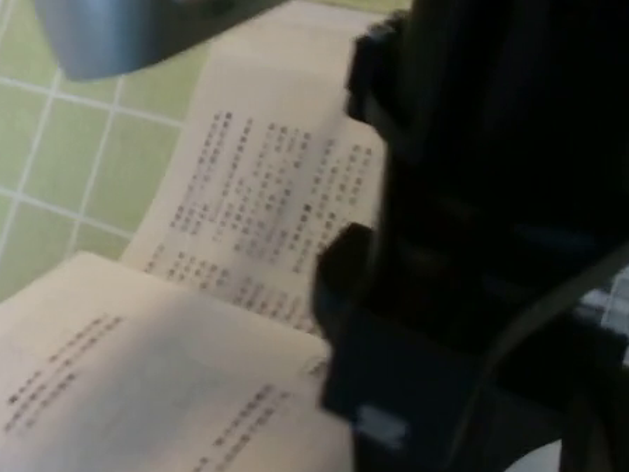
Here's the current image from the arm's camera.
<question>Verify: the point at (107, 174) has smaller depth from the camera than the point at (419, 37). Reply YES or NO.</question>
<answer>NO</answer>
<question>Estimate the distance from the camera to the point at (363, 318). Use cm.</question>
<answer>12.5</answer>
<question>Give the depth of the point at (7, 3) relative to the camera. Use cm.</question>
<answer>40.1</answer>
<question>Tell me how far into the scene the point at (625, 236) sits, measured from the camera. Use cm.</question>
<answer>13.6</answer>
